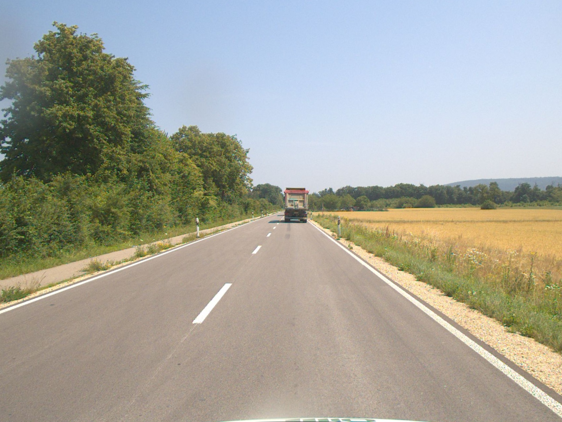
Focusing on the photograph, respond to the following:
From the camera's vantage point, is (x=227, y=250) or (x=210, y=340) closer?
(x=210, y=340)

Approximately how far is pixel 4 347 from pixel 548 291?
821 centimetres

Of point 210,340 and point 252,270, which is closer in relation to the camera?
point 210,340

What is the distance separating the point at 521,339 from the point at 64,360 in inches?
214

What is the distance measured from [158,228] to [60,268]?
21987 millimetres

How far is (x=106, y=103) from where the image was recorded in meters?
33.6

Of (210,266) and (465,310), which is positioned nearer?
(465,310)

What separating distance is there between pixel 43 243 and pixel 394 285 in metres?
14.9

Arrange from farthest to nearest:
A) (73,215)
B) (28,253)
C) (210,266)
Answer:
(73,215) > (28,253) > (210,266)

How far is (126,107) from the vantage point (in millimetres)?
36055

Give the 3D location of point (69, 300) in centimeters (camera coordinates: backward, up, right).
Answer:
(-1029, -153, -379)

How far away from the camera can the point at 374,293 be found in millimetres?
10513

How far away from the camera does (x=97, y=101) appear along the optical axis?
33414 millimetres

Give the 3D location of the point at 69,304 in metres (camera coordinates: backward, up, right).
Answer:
(-9.83, -1.52, -3.61)

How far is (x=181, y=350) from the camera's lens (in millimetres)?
6351

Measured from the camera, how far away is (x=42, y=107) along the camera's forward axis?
32.8 metres

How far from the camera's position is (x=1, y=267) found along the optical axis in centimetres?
1813

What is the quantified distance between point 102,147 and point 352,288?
25.9 metres

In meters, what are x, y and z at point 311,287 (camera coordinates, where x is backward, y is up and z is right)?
(-11.19, -1.44, 0.60)

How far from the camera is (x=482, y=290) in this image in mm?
10415

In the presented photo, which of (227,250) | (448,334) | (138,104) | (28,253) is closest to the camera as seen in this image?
(448,334)

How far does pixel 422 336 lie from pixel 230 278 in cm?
621

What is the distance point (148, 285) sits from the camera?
1197 centimetres
